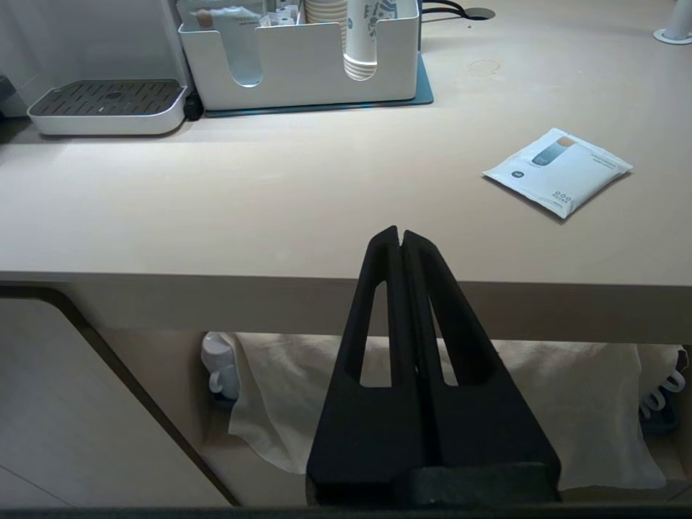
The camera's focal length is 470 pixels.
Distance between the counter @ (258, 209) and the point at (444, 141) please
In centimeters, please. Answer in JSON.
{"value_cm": 22.9}
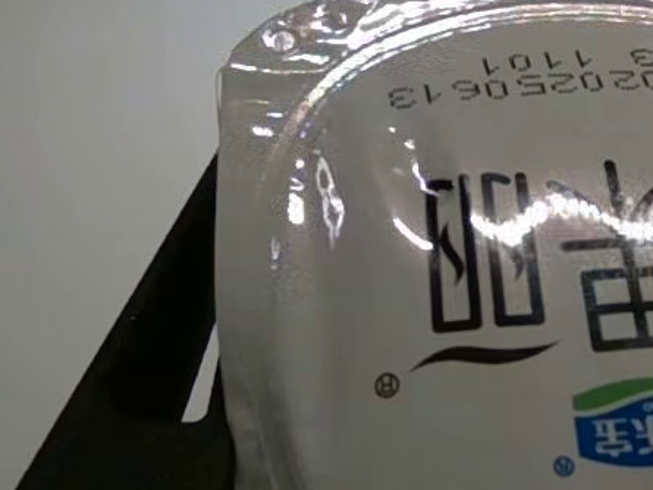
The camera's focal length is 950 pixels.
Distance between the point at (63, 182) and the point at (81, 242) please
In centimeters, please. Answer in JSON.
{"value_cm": 2.0}
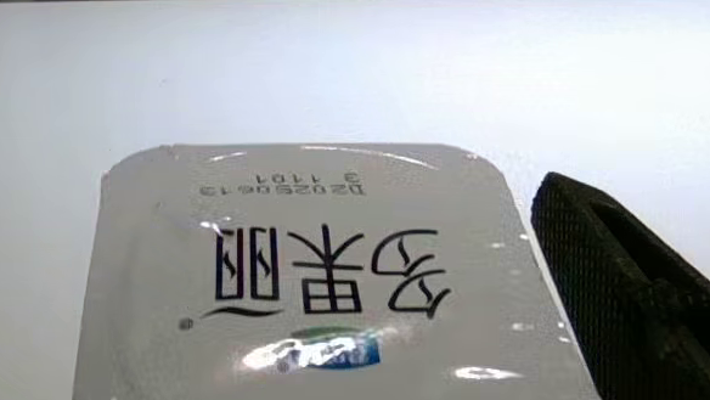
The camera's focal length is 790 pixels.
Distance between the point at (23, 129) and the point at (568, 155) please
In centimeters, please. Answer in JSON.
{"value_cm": 16.3}
